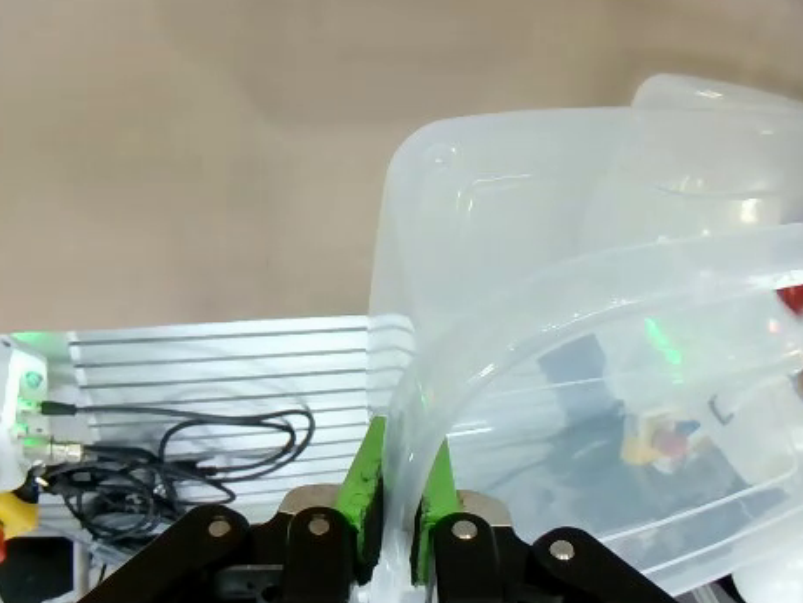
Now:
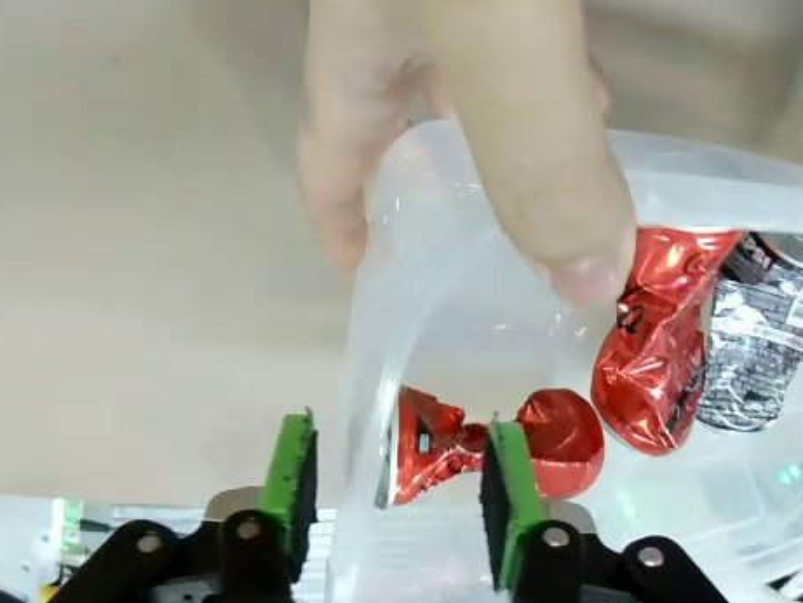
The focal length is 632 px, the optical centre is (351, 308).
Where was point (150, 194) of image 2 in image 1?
out of view
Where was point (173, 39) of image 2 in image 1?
out of view
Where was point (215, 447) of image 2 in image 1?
[151, 201]
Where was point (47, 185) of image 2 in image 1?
out of view
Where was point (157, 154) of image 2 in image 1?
out of view
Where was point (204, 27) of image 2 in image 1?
out of view
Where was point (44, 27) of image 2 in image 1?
out of view
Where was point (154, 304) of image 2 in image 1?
out of view
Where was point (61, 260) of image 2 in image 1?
out of view
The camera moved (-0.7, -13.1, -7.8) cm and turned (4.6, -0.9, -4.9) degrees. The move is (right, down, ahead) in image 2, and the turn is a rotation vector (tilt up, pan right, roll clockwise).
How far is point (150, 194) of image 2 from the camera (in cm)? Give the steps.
Same point in image 1: out of view, so can't triangulate
Depth by eye ≈ 30.4 cm
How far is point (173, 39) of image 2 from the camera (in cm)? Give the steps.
Same point in image 1: out of view, so can't triangulate
Depth by eye ≈ 26.6 cm
